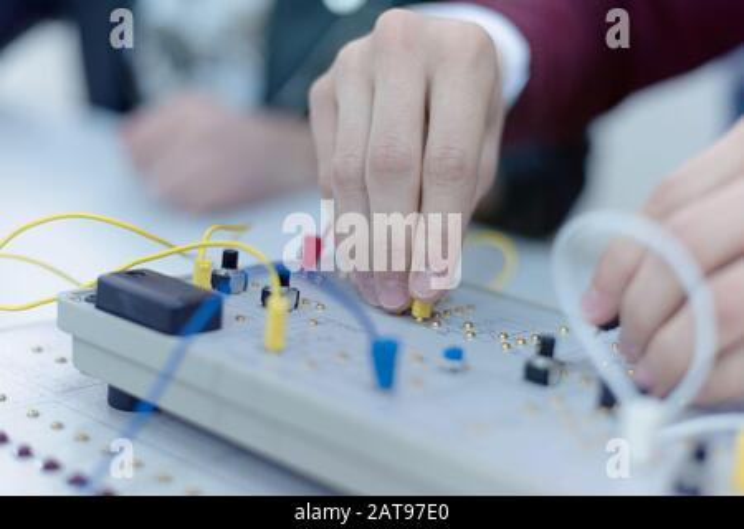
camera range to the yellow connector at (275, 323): 579 millimetres.
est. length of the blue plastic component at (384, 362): 18 millimetres.
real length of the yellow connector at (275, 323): 22 millimetres.
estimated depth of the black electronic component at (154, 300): 586 millimetres.
